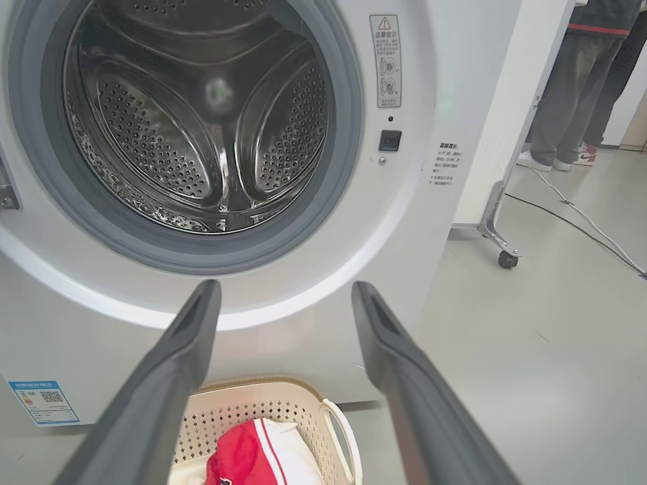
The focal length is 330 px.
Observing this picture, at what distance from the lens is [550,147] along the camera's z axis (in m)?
2.10

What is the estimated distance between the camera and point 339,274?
40.6cm

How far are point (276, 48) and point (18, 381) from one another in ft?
2.03

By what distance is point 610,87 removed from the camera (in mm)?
1626

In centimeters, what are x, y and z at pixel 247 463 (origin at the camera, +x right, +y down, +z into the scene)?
(-9.1, 26.8, 37.7)

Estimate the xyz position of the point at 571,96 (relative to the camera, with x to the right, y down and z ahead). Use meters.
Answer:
(1.231, -0.724, 1.737)

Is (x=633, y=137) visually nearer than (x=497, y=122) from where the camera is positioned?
No

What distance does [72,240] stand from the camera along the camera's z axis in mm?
320

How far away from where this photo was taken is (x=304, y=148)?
0.67 metres

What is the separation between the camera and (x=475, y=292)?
0.93 metres

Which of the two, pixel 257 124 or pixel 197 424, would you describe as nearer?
pixel 197 424

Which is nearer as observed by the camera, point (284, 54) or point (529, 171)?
point (284, 54)

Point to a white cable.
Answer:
(600, 232)

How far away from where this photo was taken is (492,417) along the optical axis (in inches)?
23.34

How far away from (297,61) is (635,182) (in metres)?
2.51

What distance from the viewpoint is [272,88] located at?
0.59m

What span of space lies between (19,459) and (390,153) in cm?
64.7

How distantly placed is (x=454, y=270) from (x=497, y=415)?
1.578 feet
